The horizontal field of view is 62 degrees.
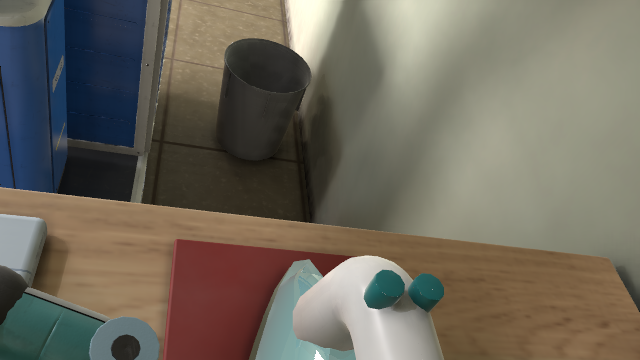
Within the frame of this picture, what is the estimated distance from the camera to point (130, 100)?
3.560 ft

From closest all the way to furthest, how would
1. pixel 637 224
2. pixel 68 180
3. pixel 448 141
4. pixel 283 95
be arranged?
1. pixel 637 224
2. pixel 448 141
3. pixel 68 180
4. pixel 283 95

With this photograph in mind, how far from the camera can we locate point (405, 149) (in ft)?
3.15

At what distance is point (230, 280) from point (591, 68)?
17.49 inches

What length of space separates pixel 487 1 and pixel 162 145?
1002 millimetres

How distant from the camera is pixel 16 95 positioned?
77.8cm

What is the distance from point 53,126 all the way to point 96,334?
845 mm

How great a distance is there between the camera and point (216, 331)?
1.034 feet

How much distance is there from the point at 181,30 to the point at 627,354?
5.830 ft

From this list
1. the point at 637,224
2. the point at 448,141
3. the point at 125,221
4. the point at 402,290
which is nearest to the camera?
the point at 402,290

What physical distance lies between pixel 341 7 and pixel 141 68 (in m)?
0.64

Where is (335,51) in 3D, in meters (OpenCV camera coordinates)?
(0.042, -0.349, 1.455)

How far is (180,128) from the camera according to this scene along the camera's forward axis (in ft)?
5.10

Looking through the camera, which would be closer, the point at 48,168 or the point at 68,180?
the point at 48,168

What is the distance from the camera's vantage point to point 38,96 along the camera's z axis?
80.5 centimetres

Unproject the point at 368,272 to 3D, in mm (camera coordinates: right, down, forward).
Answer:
(19, 36, 208)

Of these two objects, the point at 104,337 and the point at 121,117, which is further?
the point at 121,117

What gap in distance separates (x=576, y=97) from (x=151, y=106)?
0.83 m

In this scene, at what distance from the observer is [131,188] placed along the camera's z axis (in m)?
1.13

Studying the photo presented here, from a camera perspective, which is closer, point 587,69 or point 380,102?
point 587,69

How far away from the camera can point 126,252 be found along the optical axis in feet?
1.11

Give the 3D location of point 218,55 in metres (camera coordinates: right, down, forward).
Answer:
(-0.352, -0.432, 1.858)

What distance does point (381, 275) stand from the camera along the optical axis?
191 mm
